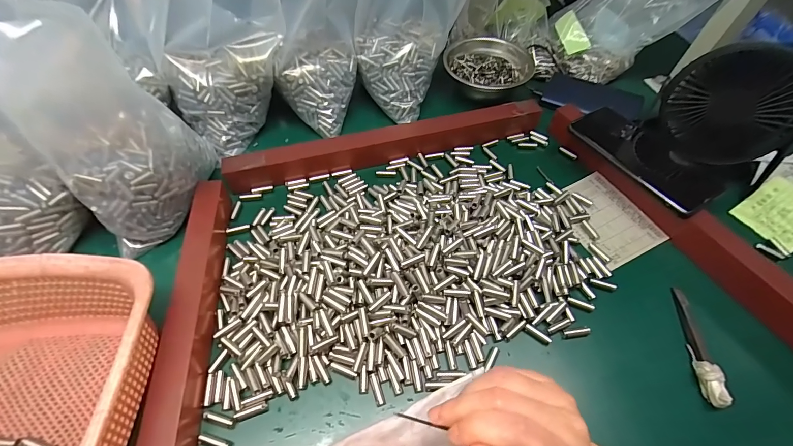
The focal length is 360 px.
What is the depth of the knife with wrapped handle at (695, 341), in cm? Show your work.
Edges: (680, 290), (721, 409)
Physical size ≈ 11.1 cm
Apparent size = √((721 − 680)² + (409 − 290)²) = 126 px
Depth = focal length × physical size / apparent size = 360 × 11.1 / 126 = 31.7 cm
